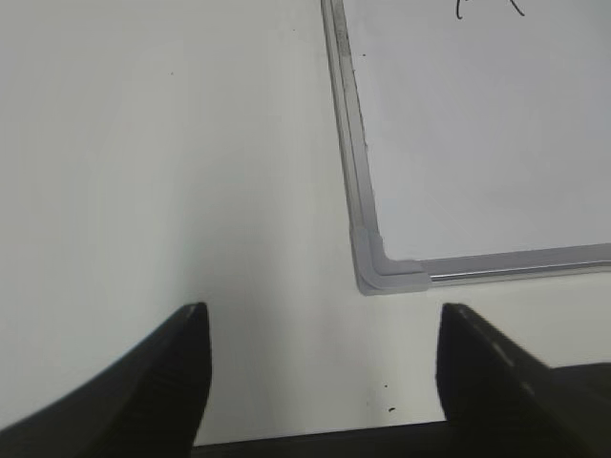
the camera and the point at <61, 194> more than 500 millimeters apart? no
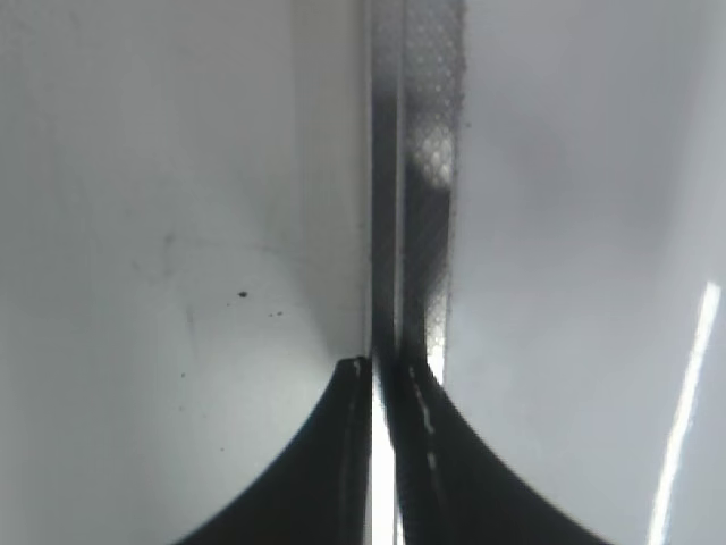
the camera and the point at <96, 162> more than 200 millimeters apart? no
